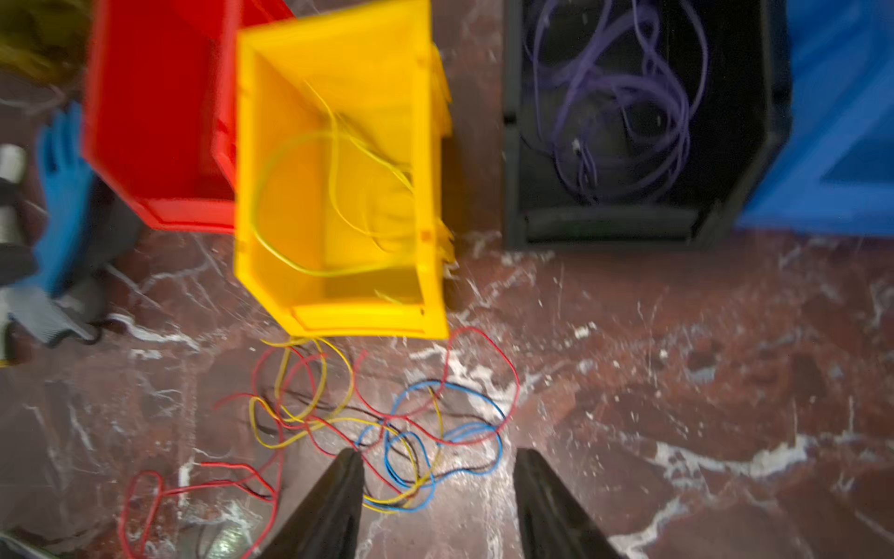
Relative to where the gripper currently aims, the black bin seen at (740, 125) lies 14.4 centimetres right and 8.3 centimetres up.
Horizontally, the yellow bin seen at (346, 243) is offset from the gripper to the left.
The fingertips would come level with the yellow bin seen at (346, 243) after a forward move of 17.9 centimetres.
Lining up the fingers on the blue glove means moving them 35.0 centimetres left and 4.0 centimetres up.
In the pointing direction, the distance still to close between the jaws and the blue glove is 23.9 centimetres.
